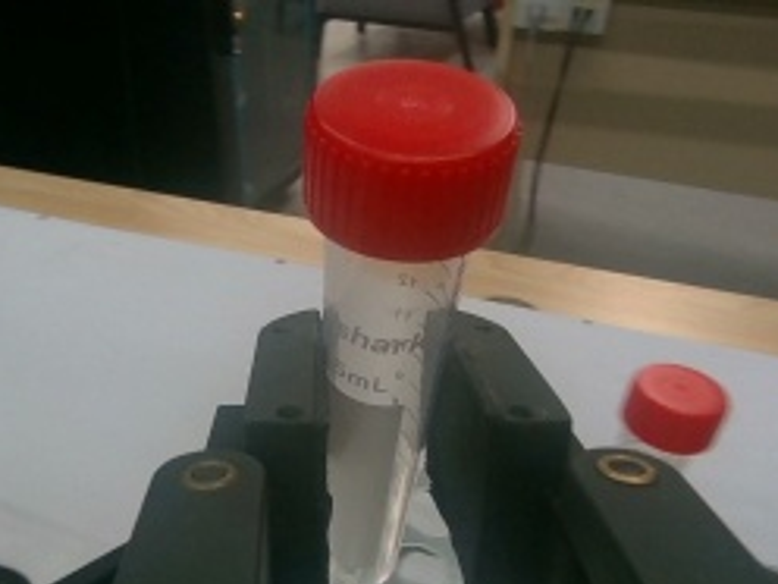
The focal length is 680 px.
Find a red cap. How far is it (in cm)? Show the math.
Location: (409, 120)
Edges: (305, 160), (512, 160)
Apparent size = 512 - 305 = 207 px
Physical size: about 2.1 cm
Depth = focal length * physical size / apparent size = 680 * 2.1 / 207 = 6.9 cm
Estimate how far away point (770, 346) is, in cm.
42.4
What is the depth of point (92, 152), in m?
1.444
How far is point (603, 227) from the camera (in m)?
1.999
